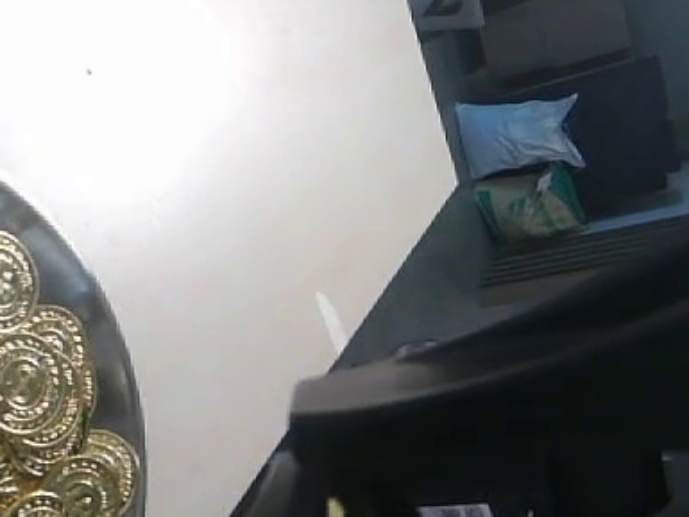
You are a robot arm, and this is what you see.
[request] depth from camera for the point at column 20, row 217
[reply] 30 cm
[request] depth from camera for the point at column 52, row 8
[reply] 36 cm
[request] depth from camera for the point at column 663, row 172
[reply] 382 cm
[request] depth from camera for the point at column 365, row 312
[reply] 61 cm
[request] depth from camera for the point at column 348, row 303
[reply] 58 cm
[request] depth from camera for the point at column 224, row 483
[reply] 41 cm
